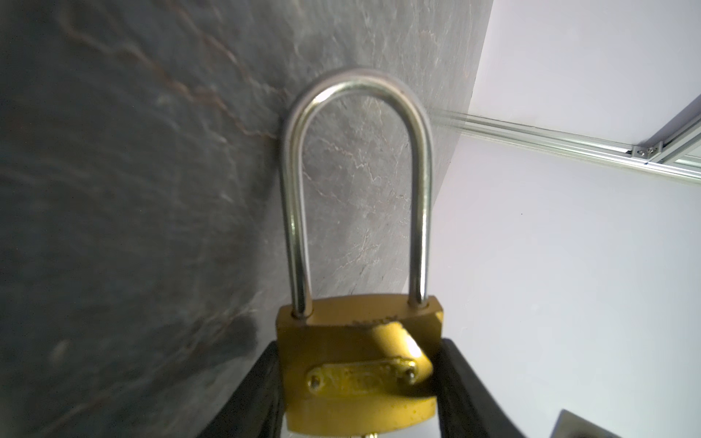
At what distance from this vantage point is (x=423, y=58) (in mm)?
165

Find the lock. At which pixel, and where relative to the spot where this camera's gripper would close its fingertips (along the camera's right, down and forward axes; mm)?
(356, 394), offset (1, 4, -13)

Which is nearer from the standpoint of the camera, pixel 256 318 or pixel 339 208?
pixel 256 318

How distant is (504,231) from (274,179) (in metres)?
0.609

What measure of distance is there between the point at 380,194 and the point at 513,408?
540mm

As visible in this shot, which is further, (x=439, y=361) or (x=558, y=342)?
(x=558, y=342)

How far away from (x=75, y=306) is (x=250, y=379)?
4.7 cm

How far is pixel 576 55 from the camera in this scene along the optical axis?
0.435 metres

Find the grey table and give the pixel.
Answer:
[132, 190]

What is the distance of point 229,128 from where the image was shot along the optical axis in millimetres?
56

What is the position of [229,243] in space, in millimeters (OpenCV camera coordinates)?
(-34, 7, 67)

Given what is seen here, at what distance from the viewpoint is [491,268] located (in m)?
0.543

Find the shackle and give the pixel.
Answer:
(298, 227)

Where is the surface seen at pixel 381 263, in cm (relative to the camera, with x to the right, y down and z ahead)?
(2.7, 4.5, 24.7)

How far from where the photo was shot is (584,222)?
535 millimetres

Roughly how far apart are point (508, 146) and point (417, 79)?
1.891ft

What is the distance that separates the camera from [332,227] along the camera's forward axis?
12.0 centimetres

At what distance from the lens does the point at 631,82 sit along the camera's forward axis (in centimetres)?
43.7

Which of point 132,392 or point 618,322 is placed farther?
point 618,322

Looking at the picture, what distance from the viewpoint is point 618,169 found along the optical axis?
0.552 m
